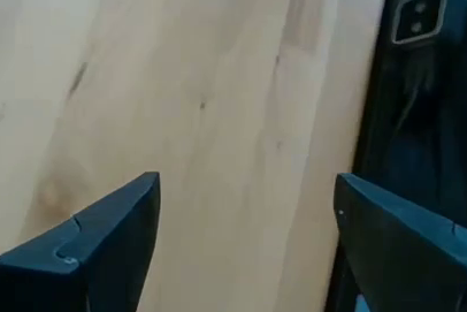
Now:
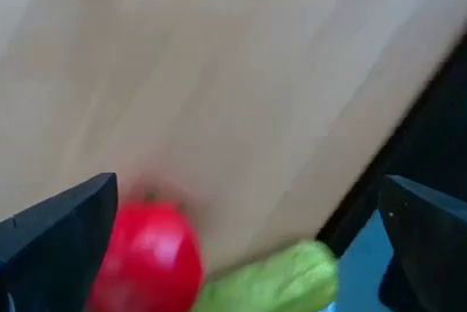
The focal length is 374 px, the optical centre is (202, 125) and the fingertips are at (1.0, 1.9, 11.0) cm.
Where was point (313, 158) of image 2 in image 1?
[280, 295]
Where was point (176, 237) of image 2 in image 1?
out of view
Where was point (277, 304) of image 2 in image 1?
out of view
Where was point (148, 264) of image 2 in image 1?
out of view
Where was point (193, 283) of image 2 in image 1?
out of view
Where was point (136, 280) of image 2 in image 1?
out of view
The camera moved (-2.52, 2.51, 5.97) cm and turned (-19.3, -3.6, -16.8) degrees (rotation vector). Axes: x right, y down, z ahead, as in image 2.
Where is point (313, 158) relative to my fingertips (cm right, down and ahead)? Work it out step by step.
Same point in image 1: (280, 295)
Lens distortion: small
Without the rotation = (280, 295) rotated by (19.3, 3.6, 16.8) degrees = (265, 178)
Parallax in x = 265 - 313 = -48 px
Pixels from centre = 265 - 202 = 63 px
Depth = (focal length * move right - pixels from centre * move ahead) / parallax = (374 * (-2.52) - 63 * 5.97) / (-48) = (-942.48 - 376.11) / (-48) = -1318.59 / (-48) = 27.5 cm
Right of the camera = (x - centre x) * depth / focal length = (313 - 202) * 27.5 / 374 = 8.2 cm
Down from the camera = (y - centre y) * depth / focal length = (158 - 125) * 27.5 / 374 = 2.4 cm
Offset = (right, down, depth) - fingertips = (8.2, 2.4, 27.5) - (1.0, 1.9, 11.0) = (7.2, 0.5, 16.5) cm
Between the fingers? no
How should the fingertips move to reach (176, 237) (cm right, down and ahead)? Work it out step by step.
Same point in image 1: out of view, so can't triangulate
Estimated depth: about 21.8 cm
Right of the camera = (x - centre x) * depth / focal length = (176 - 202) * 21.8 / 374 = -1.5 cm
Down from the camera = (y - centre y) * depth / focal length = (237 - 125) * 21.8 / 374 = 6.5 cm
Offset = (right, down, depth) - fingertips = (-1.5, 6.5, 21.8) - (1.0, 1.9, 11.0) = (-2.5, 4.6, 10.8) cm
Between the fingers? no
